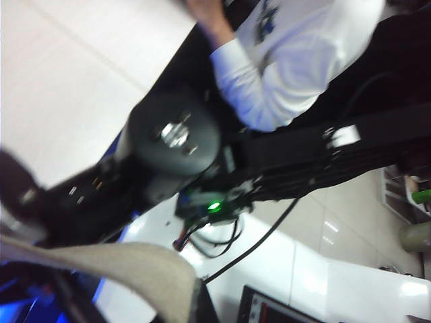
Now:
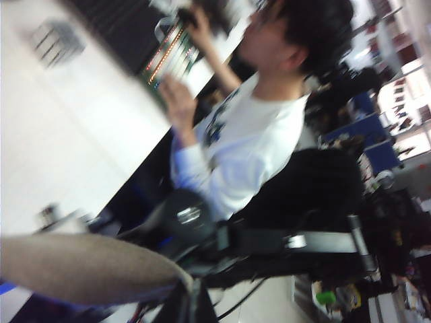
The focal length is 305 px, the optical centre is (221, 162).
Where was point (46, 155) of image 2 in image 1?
[38, 72]
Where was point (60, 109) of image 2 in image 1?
[46, 14]
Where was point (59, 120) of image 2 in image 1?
[47, 28]
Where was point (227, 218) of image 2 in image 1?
[286, 124]
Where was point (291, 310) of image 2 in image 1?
[381, 213]
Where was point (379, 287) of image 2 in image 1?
out of view
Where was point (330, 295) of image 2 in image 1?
[429, 192]
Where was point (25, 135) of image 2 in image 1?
[7, 52]
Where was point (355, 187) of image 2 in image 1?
out of view
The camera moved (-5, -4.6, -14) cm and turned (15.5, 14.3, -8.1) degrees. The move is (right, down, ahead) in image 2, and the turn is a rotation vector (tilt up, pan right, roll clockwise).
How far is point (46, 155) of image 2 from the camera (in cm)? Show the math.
In image 1: (38, 72)
Lens distortion: small
Corrected for the turn = (38, 72) rotated by (-15.5, -14.3, 8.1) degrees = (-58, 114)
Shift in x = -58 - 46 = -104 px
Pixels from centre = -58 - 221 = -279 px
Depth = (focal length * move right - pixels from centre * move ahead) / shift = (305 * (-5) - (-279) * (-14)) / (-104) = (-1525 - 3906) / (-104) = -5431 / (-104) = 52.2 cm
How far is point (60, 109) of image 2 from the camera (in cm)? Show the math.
In image 1: (46, 14)
Lens distortion: small
Corrected for the turn = (46, 14) rotated by (-15.5, -14.3, 8.1) degrees = (-26, 60)
Shift in x = -26 - 60 = -86 px
Pixels from centre = -26 - 221 = -247 px
Depth = (focal length * move right - pixels from centre * move ahead) / shift = (305 * (-5) - (-247) * (-14)) / (-86) = (-1525 - 3458) / (-86) = -4983 / (-86) = 57.9 cm
